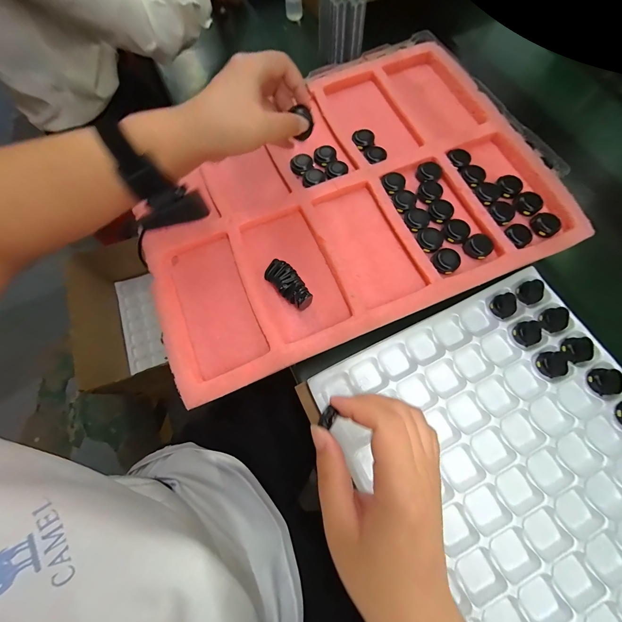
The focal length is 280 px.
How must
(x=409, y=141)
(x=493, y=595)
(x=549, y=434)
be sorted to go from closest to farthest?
(x=493, y=595) < (x=549, y=434) < (x=409, y=141)

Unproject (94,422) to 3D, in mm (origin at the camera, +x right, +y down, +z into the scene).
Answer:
(-814, 419, 1040)

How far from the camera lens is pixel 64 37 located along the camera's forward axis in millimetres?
511

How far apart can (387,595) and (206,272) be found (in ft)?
1.03

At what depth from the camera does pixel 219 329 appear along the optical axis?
0.31 metres

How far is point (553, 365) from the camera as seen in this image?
0.34 m

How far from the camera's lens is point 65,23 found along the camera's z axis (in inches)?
19.50

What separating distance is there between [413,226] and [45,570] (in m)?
0.41

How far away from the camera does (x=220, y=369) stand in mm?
304

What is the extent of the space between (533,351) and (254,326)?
1.164 ft

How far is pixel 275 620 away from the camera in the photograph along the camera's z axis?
0.29m

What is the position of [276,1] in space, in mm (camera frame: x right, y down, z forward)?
(-75, -665, 595)

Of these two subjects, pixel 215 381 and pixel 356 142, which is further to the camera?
pixel 356 142

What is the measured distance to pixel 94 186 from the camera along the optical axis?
0.25 meters

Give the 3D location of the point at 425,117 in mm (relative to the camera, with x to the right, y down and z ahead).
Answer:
(159, -268, 385)

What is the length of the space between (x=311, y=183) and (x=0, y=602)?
0.42m

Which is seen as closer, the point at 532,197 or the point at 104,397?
the point at 532,197

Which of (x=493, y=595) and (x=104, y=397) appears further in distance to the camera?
(x=104, y=397)

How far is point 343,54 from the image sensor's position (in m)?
0.53

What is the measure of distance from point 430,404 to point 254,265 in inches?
10.72

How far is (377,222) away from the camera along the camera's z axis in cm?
34.3

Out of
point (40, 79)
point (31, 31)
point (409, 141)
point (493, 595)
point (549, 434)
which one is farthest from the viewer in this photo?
point (40, 79)

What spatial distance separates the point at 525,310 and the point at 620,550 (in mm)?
264
